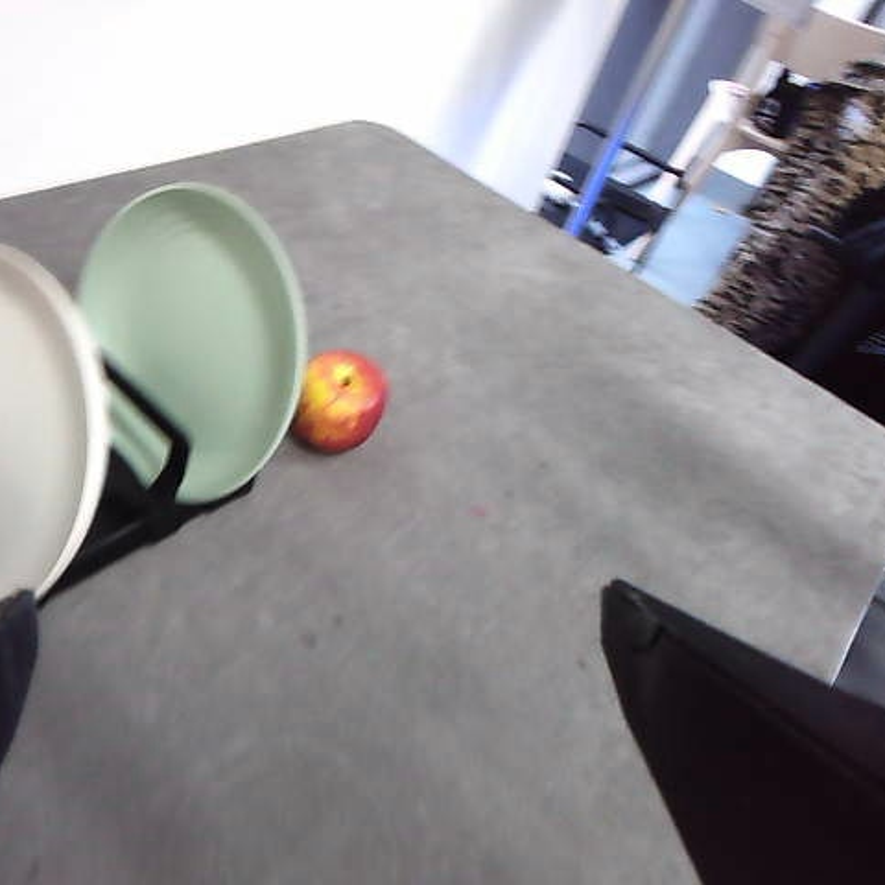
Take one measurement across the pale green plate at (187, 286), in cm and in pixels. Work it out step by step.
Physical size ≈ 19.1 cm
Edge pixels: (140, 196), (271, 452)
Size in the image = √((271 − 140)² + (452 − 196)²) = 288 px
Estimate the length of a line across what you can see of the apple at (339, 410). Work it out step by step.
Physical size ≈ 7.7 cm
Edge pixels: (330, 450), (353, 352)
Size in the image = √((353 − 330)² + (450 − 352)²) = 101 px
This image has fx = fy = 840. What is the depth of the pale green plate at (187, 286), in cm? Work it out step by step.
Distance = focal length × physical size ÷ size in the image = 840 × 19.1 ÷ 288 = 55.7 cm
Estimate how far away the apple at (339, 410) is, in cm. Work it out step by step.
Distance = focal length × physical size ÷ size in the image = 840 × 7.7 ÷ 101 = 64.0 cm
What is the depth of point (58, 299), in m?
0.44
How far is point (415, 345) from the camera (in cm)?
77.7
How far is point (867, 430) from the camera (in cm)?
83.5
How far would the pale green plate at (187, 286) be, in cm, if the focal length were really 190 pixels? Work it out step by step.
Distance = focal length × physical size ÷ size in the image = 190 × 19.1 ÷ 288 = 12.6 cm
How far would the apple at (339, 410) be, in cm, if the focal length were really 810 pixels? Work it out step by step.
Distance = focal length × physical size ÷ size in the image = 810 × 7.7 ÷ 101 = 61.8 cm
